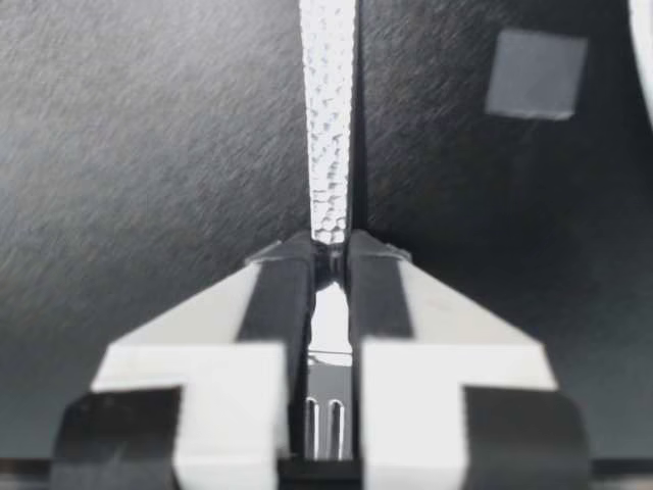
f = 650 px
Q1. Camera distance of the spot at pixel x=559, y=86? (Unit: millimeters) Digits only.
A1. 129

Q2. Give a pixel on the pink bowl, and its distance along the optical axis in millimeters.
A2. Not in frame.

